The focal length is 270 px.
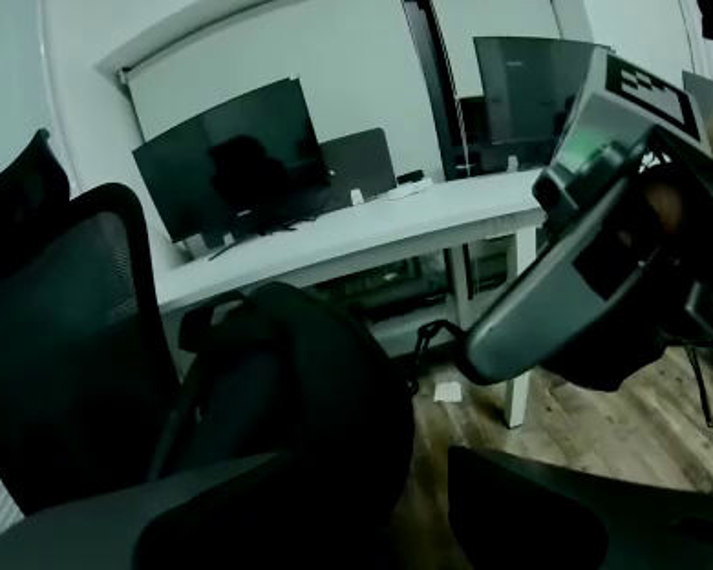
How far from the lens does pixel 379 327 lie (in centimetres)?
154.7

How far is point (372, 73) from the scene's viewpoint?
3.586 ft

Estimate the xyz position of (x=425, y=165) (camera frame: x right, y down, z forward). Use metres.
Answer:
(0.318, -0.574, 1.257)

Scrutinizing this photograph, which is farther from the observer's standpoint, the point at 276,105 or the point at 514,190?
the point at 276,105

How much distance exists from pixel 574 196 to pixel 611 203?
5.1cm

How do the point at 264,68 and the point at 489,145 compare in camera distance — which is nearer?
the point at 489,145

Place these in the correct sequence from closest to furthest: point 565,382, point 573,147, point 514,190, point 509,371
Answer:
point 509,371 → point 573,147 → point 514,190 → point 565,382

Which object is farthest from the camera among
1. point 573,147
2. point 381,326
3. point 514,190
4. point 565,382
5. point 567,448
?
point 381,326

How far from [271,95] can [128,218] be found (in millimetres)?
656

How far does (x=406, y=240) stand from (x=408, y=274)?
1343 millimetres

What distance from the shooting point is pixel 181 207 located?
0.911 metres

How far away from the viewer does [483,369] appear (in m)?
0.096

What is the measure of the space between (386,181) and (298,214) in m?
0.366

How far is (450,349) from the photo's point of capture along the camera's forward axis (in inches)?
54.45

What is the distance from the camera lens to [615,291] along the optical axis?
0.079 metres

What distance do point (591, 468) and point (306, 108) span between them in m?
1.465

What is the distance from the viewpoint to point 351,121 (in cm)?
116.7

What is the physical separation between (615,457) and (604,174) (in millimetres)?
1056

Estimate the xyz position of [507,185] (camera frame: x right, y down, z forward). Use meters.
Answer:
(0.419, -0.290, 0.706)

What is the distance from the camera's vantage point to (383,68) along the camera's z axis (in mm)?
1085

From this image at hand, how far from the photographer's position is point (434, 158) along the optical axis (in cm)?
124.8

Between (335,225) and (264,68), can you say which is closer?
(335,225)

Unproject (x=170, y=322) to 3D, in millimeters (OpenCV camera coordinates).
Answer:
(-442, 81, 595)
